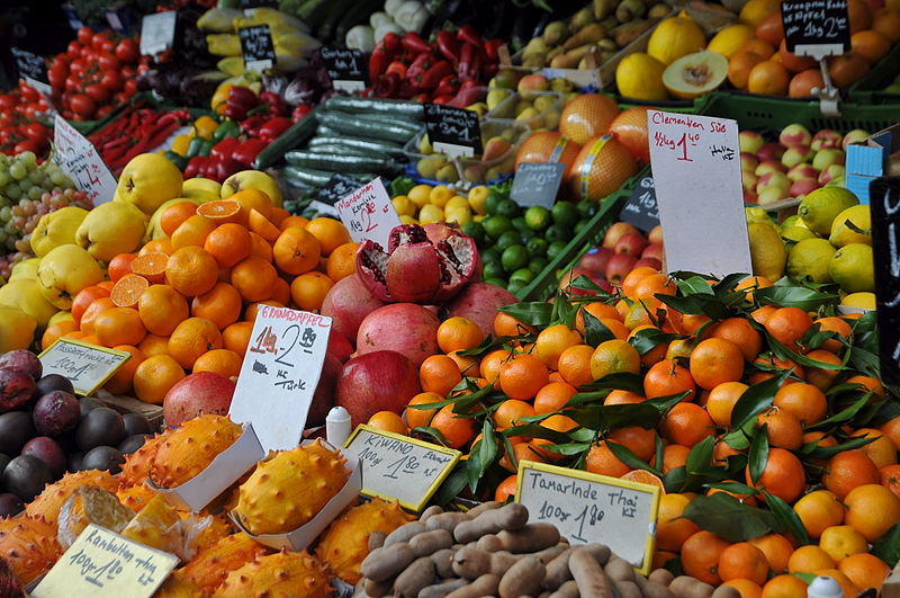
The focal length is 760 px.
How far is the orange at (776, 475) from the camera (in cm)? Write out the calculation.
Opposite edges: (746, 466), (803, 491)
True size: about 11.3 cm
Size in pixels = sqrt((803 - 746)^2 + (491 - 466)^2) = 62 px
Depth = focal length * true size / size in pixels = 760 * 11.3 / 62 = 138.5 cm
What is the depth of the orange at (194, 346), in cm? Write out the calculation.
Opposite edges: (171, 356), (214, 324)
True size: about 17.1 cm
Size in pixels = sqrt((214 - 171)^2 + (356 - 324)^2) = 54 px
Depth = focal length * true size / size in pixels = 760 * 17.1 / 54 = 240.7 cm
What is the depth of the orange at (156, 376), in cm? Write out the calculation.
Opposite edges: (172, 358), (138, 398)
True size: about 16.5 cm
Size in pixels = sqrt((172 - 138)^2 + (398 - 358)^2) = 52 px
Depth = focal length * true size / size in pixels = 760 * 16.5 / 52 = 241.2 cm
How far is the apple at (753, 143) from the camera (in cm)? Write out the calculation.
Opposite edges: (739, 142), (765, 142)
True size: about 12.3 cm
Size in pixels = 765 - 739 = 26 px
Depth = focal length * true size / size in pixels = 760 * 12.3 / 26 = 359.5 cm
